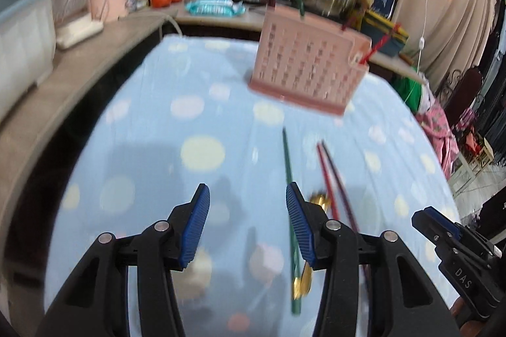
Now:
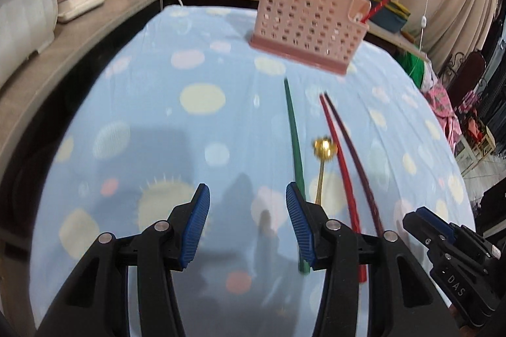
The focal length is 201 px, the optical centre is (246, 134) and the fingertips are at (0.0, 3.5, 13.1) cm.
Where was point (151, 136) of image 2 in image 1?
[155, 193]
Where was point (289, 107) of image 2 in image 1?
[287, 159]
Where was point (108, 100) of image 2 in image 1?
[109, 150]
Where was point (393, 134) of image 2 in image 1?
[387, 177]
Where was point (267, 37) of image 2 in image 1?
[266, 81]
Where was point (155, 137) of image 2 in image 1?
[158, 195]
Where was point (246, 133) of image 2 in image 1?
[245, 191]
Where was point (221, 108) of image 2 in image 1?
[220, 165]
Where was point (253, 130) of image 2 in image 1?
[251, 187]
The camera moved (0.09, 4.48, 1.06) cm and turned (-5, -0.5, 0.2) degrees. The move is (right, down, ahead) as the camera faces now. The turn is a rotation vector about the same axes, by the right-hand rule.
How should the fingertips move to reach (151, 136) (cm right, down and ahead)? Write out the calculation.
Same point in image 1: (155, 193)
Lens distortion: too large to triangulate
Depth by eye ≈ 18.9 cm
Right of the camera ≈ -9.7 cm
Down from the camera ≈ 0.1 cm
Offset = (right, down, depth) - fingertips = (-9.7, 0.1, 18.9) - (0.0, 3.5, 13.1) = (-9.7, -3.4, 5.8) cm
Would closing now pinch that exact spot? no
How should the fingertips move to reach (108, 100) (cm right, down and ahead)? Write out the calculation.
Same point in image 1: (109, 150)
Lens distortion: too large to triangulate
Depth by eye ≈ 20.8 cm
Right of the camera ≈ -17.6 cm
Down from the camera ≈ -4.4 cm
Offset = (right, down, depth) - fingertips = (-17.6, -4.4, 20.8) - (0.0, 3.5, 13.1) = (-17.6, -7.9, 7.7) cm
Would closing now pinch that exact spot? no
